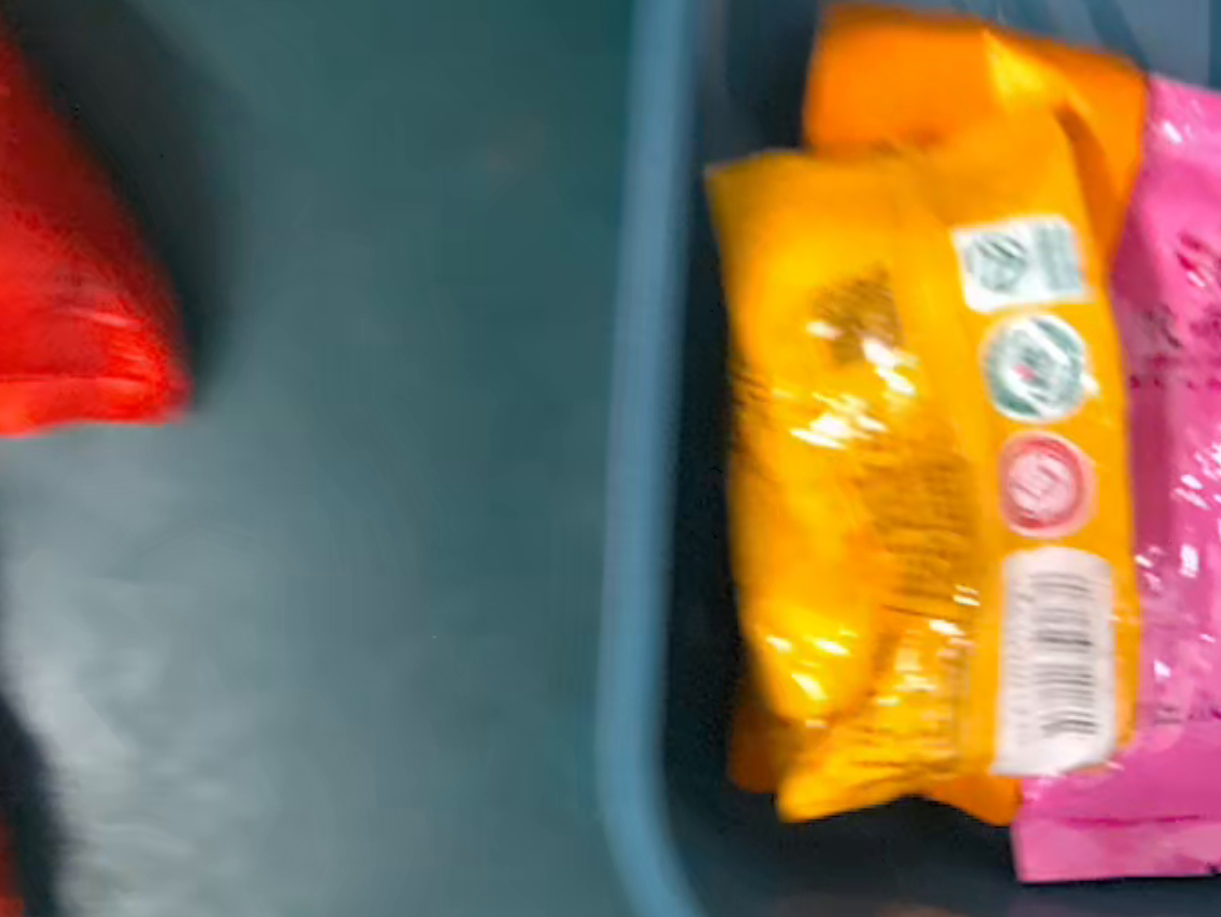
Input: Hey, quick question: would the yellow tea bag seen at <933, 464> be too wide for the gripper if the fingers open to 2 centimeters? (Y/N)
Output: Y
Input: right or left: to end up in the horizontal centre of the frame, which way does the yellow tea bag seen at <933, 464> move?
Output: Left
